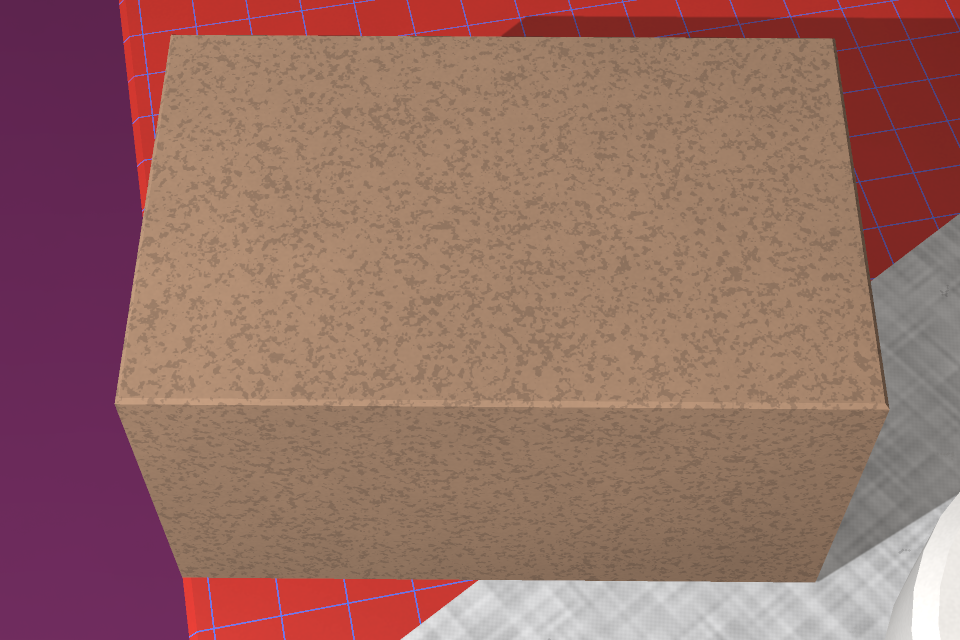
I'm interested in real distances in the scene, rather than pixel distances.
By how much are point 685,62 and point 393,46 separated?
58 mm

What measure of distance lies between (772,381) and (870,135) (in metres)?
0.147

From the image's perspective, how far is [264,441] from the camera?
287 millimetres

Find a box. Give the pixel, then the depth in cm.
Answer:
(502, 309), 28.6 cm

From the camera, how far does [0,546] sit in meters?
1.023

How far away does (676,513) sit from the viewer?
31.0cm

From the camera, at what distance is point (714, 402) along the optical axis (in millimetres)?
275

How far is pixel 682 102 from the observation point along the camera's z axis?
0.312 metres

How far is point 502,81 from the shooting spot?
0.315m

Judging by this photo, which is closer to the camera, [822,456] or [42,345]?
[822,456]

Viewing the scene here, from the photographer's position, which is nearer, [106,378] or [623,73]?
[623,73]

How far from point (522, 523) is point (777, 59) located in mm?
104

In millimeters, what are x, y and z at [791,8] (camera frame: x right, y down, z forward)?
(83, -83, 427)

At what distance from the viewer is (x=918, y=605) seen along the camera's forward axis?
302mm

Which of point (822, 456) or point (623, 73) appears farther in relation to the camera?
point (623, 73)

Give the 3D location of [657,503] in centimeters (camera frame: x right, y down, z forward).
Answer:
(3.4, 3.5, 30.7)

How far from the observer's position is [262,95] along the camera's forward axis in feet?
1.026

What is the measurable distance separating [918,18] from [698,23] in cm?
5.8
